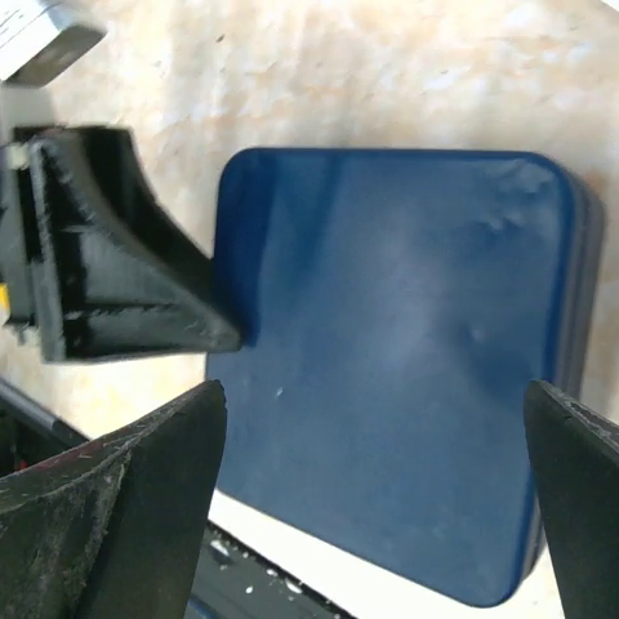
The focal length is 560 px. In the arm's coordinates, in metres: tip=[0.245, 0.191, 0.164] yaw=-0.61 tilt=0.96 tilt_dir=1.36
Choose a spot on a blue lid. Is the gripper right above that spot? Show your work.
Blue lid: at (402, 257)
Spot straight below the gripper: (481, 361)
Gap right in the picture ≈ -0.035 m
Gap up in the picture ≈ 0.043 m
Picture right, in the arm's axes = (cos(yaw), sin(yaw)) = (cos(-0.61), sin(-0.61)) = (0.820, -0.573)
Picture up, in the arm's axes = (-sin(yaw), cos(yaw)) = (0.573, 0.820)
Move = gap right × picture right + gap up × picture up = -0.035 × (0.820, -0.573) + 0.043 × (0.573, 0.820) = (-0.004, 0.055) m
New position = tip + move = (0.245, 0.191) + (-0.004, 0.055) = (0.241, 0.246) m
Length of the move = √((-0.004)² + 0.055²) = 0.055 m
Lined up (within 0.02 m)? 0.055 ≥ 0.02, so no
